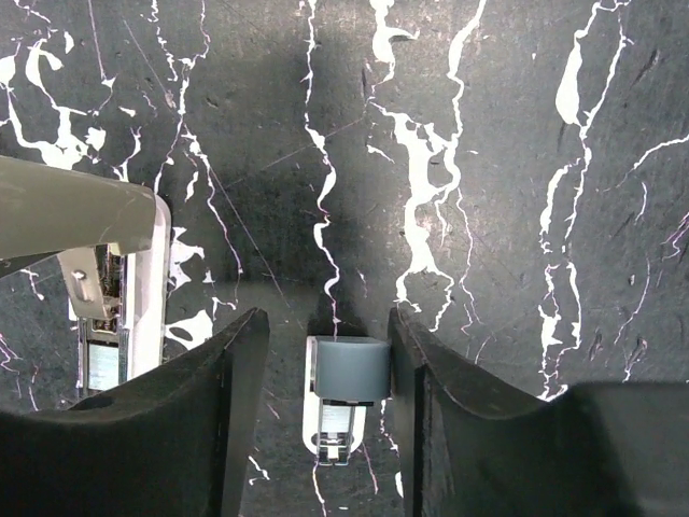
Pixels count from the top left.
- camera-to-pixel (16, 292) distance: 184 mm.
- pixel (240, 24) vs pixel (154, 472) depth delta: 89 mm.
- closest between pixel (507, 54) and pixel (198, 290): Pixel (507, 54).
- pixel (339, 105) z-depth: 165 mm.
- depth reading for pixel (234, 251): 183 mm.
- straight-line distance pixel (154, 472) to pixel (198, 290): 129 mm.
